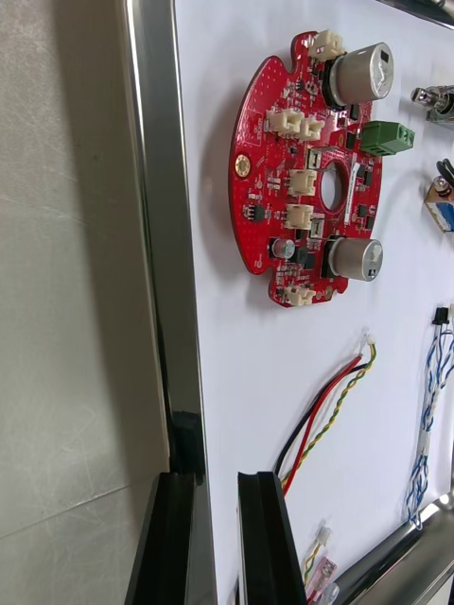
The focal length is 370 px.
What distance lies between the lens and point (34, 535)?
11.6 centimetres

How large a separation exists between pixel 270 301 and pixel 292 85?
0.074m

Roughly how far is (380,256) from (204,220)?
6.9 cm

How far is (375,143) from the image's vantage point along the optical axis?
143 mm

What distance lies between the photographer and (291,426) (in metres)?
0.171

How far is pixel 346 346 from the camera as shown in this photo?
0.180 m

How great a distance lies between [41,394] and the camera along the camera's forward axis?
0.354 ft

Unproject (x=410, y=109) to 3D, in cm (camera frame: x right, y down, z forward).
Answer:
(8.8, -8.9, 17.0)

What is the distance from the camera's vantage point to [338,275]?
0.147m

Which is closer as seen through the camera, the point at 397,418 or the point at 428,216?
the point at 428,216

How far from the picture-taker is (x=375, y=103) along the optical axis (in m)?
0.157

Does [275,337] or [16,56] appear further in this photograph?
[275,337]

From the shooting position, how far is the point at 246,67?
12.1cm

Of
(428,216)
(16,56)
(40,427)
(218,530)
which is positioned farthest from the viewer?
(428,216)

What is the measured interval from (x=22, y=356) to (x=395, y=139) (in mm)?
147

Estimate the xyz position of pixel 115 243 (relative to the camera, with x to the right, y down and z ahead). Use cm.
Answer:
(-3.0, -1.7, 11.0)

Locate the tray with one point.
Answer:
[156,237]

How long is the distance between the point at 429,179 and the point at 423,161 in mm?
12
